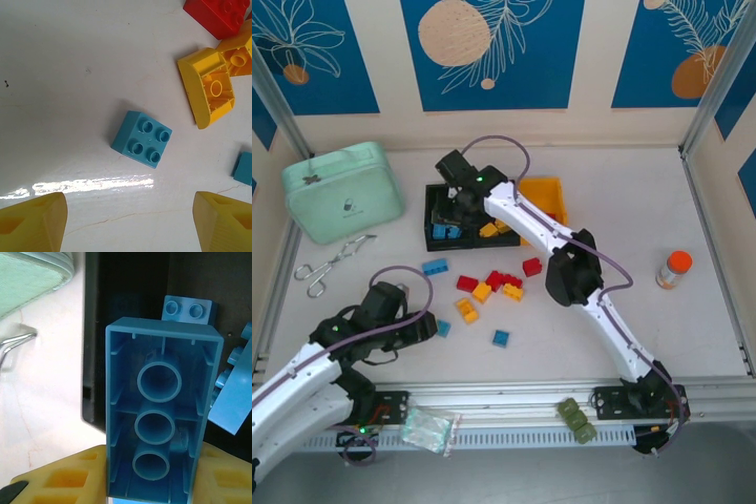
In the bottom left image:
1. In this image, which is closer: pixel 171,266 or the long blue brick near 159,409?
The long blue brick near 159,409
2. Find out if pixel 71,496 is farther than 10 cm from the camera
No
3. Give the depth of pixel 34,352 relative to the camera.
27 cm
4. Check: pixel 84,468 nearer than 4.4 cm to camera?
No
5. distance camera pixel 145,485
9 cm
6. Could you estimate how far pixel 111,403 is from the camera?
8 cm
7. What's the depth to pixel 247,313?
14 cm
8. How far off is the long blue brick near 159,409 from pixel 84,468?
3 cm
